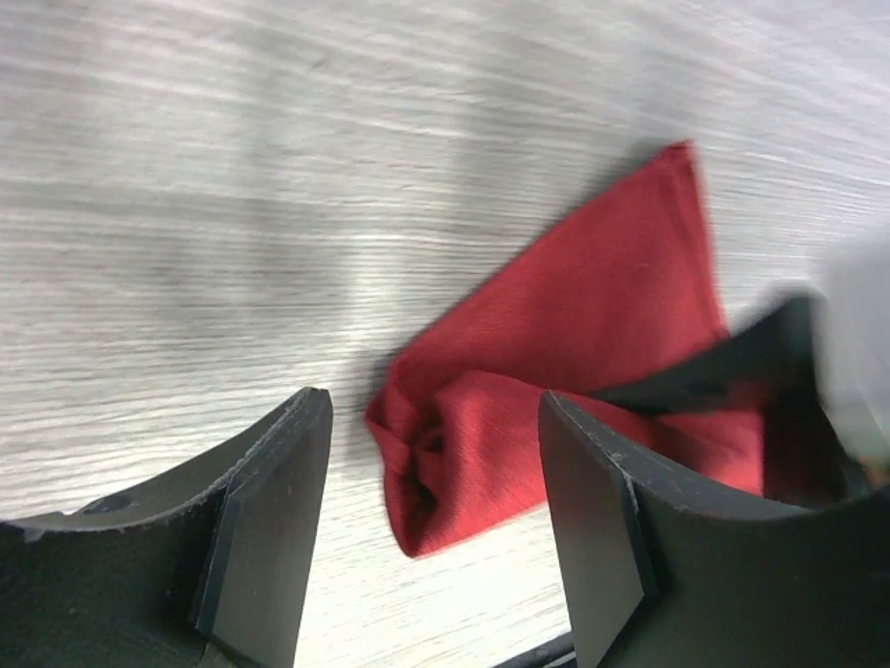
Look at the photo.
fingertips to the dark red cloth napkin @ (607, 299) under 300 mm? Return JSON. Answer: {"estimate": true}
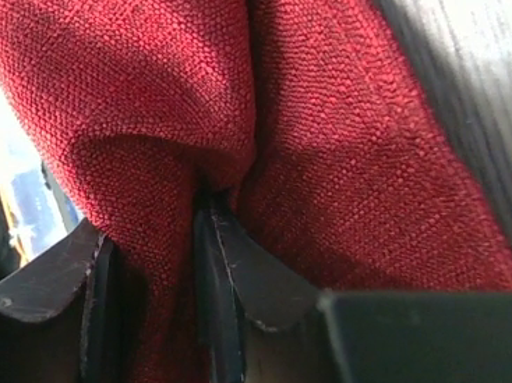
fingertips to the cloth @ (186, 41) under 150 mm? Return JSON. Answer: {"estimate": true}
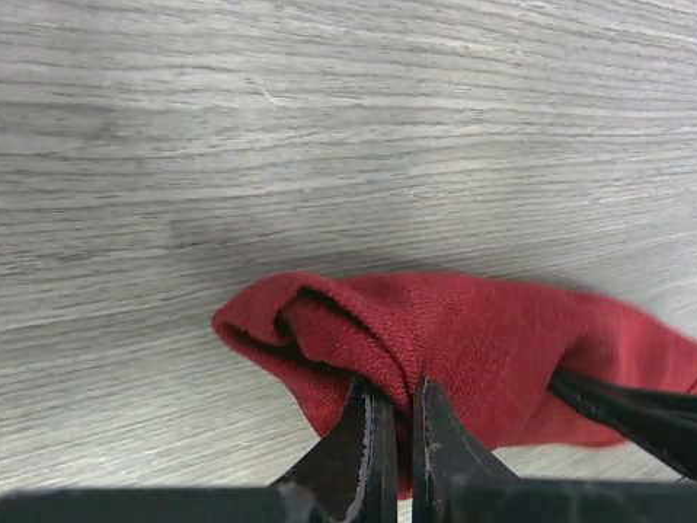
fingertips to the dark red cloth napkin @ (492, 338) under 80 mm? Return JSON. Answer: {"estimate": true}
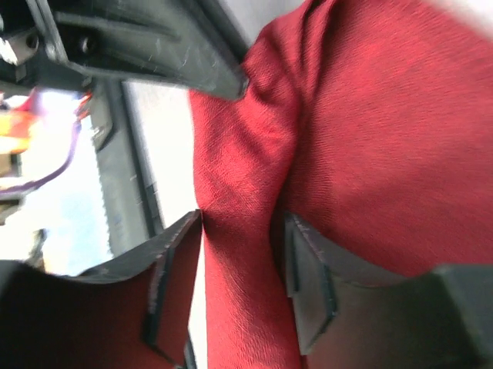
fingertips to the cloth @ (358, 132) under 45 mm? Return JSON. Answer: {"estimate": false}
